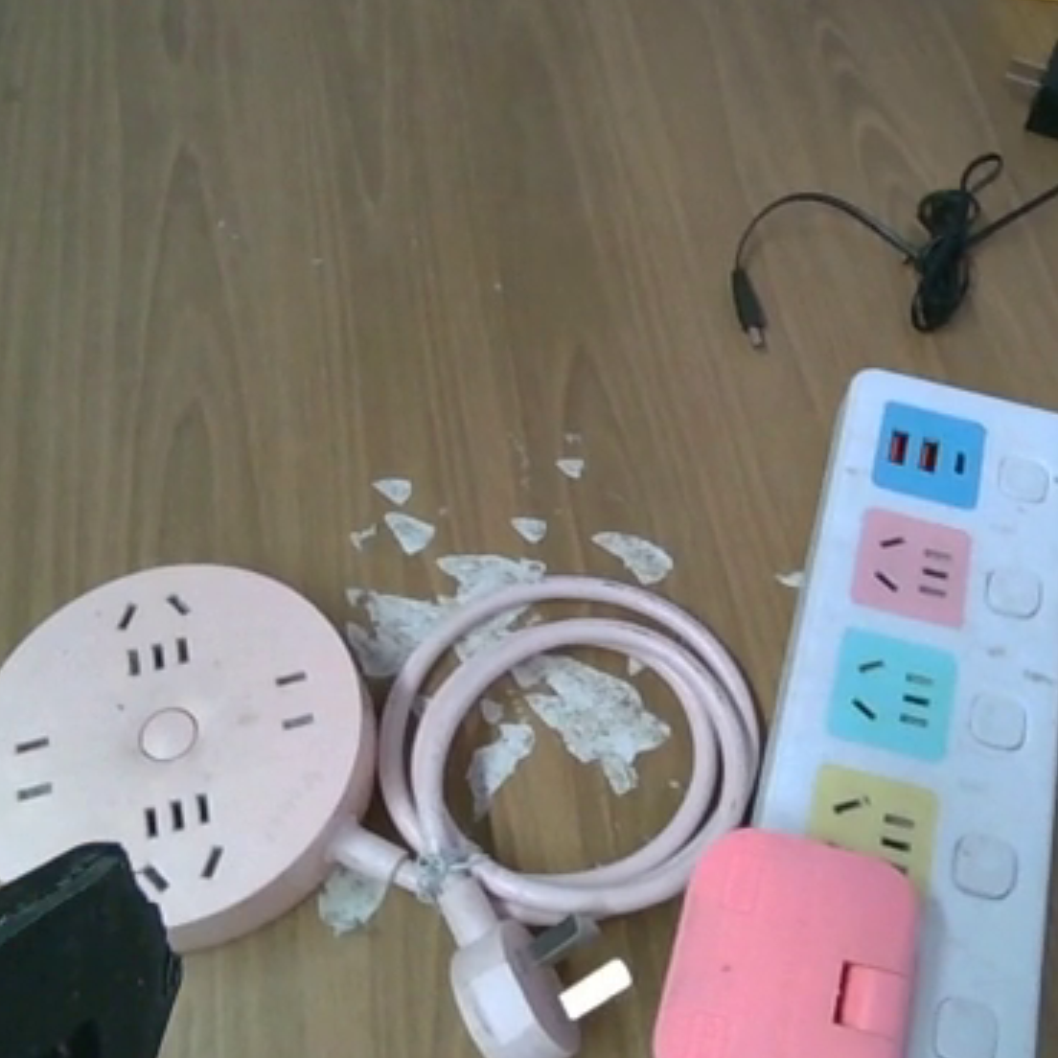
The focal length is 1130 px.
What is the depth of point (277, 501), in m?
0.364
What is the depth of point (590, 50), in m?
0.488
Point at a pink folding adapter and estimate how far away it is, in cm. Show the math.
Location: (789, 978)
Edge pixels: (673, 960), (905, 1014)
Size in pixels = √((905 − 673)² + (1014 − 960)²) = 238 px
Physical size ≈ 5.5 cm
Distance = focal length × physical size / size in pixels = 1130 × 5.5 / 238 = 26.1 cm
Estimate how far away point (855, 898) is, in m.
0.271
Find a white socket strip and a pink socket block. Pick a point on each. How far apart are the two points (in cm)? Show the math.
White socket strip: at (918, 720), depth ≈ 31.5 cm
Pink socket block: at (909, 570), depth ≈ 33.8 cm
Offset across the image ≈ 4.1 cm
Depth offset = 33.8 − 31.5 = 2.3 cm
Straight-line distance = √(offset across the image² + depth offset²) = √(4.1² + 2.3²) = 4.7 cm
